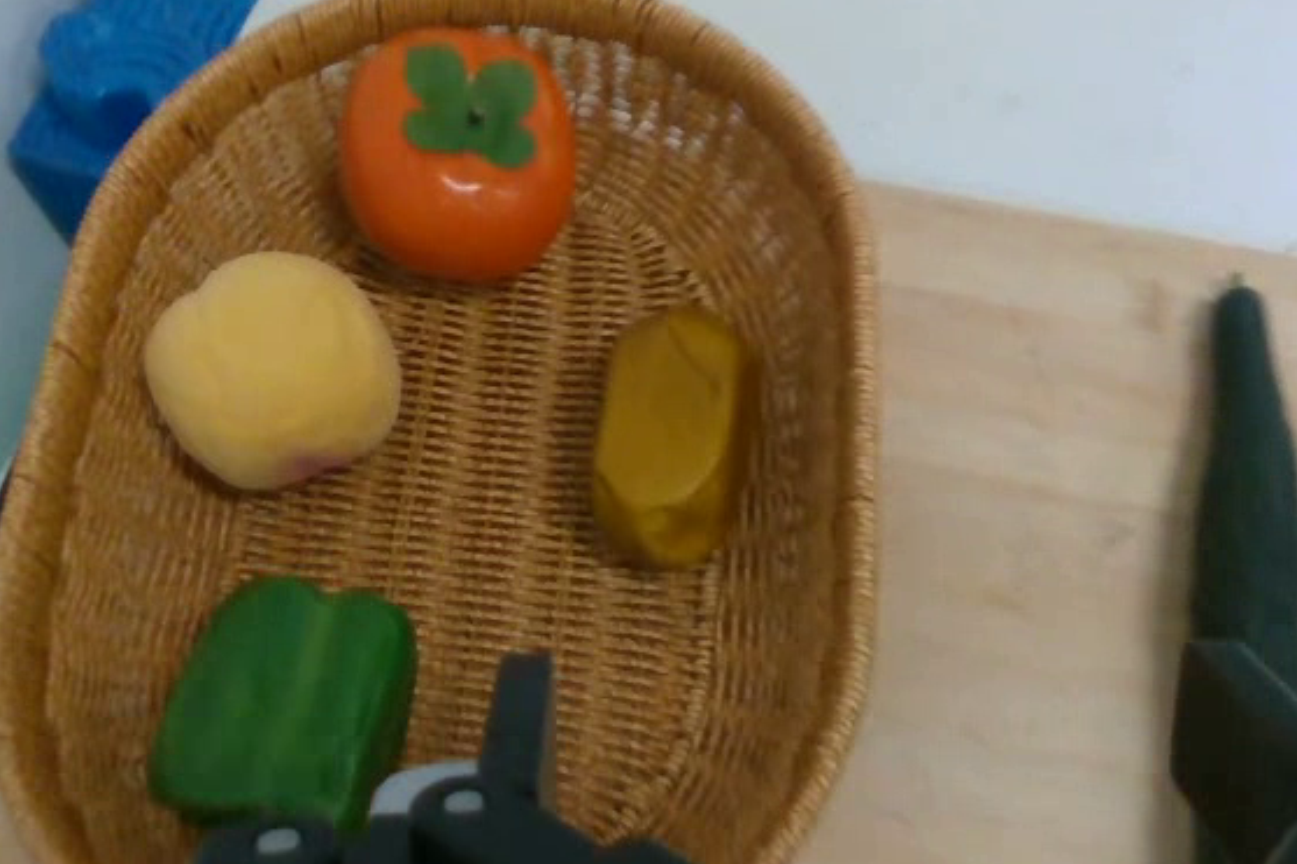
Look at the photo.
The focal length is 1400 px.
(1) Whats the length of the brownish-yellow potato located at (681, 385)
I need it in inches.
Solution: It measures roughly 3.5 inches.
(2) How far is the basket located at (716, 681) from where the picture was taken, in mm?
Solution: Looks like 473 millimetres.
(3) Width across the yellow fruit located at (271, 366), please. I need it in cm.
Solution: 7.6 centimetres, roughly.
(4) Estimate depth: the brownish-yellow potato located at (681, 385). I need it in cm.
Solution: Looks like 45.8 centimetres.
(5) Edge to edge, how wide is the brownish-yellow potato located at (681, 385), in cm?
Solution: My estimate is 4.8 centimetres.
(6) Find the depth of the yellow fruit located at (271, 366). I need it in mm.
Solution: It's roughly 448 millimetres from the lens.
